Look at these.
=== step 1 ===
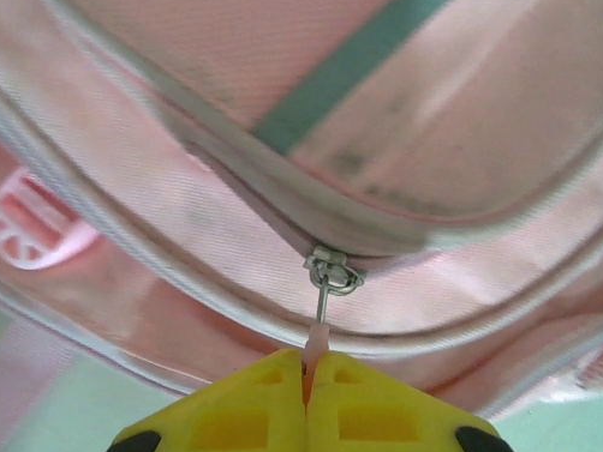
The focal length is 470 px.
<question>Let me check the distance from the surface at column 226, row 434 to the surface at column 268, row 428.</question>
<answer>approximately 1.1 cm</answer>
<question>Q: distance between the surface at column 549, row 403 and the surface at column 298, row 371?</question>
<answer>approximately 22.7 cm</answer>
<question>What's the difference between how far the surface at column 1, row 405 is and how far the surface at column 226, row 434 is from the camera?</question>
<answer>approximately 10.4 cm</answer>
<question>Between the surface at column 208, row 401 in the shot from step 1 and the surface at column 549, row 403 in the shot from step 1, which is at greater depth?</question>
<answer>the surface at column 549, row 403 in the shot from step 1</answer>
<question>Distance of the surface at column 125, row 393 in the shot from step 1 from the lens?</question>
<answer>approximately 19.2 cm</answer>
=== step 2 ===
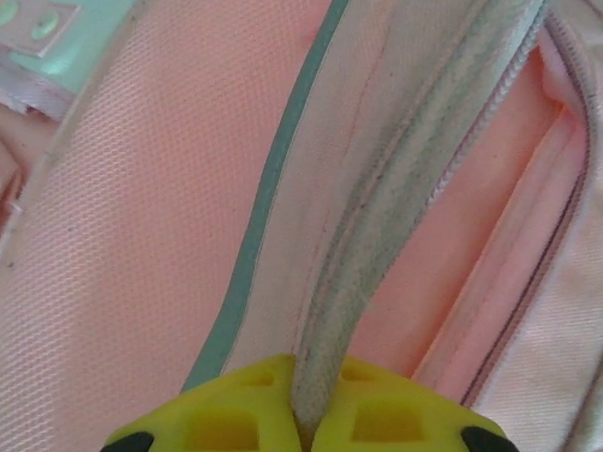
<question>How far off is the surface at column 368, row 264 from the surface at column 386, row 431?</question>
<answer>approximately 2.7 cm</answer>
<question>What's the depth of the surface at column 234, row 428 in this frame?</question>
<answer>approximately 7.3 cm</answer>
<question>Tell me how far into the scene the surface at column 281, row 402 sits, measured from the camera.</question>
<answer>approximately 7.3 cm</answer>
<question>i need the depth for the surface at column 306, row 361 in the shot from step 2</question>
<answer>approximately 7.4 cm</answer>
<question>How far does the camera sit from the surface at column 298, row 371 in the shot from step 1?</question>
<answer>approximately 8.4 cm</answer>
